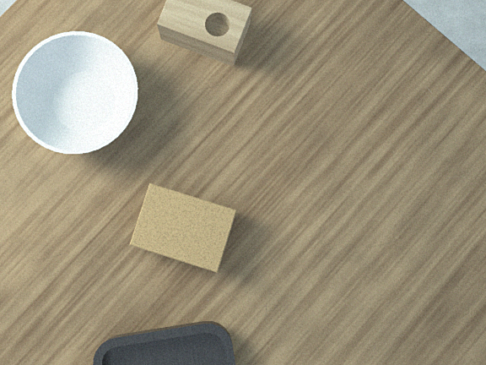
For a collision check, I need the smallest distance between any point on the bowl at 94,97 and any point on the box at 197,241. about 4.6 cm
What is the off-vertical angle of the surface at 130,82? about 30°
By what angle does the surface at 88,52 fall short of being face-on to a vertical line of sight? about 51°
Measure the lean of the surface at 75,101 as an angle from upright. about 90°
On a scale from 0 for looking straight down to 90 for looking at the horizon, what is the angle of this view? about 8°
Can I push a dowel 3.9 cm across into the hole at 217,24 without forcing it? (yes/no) no
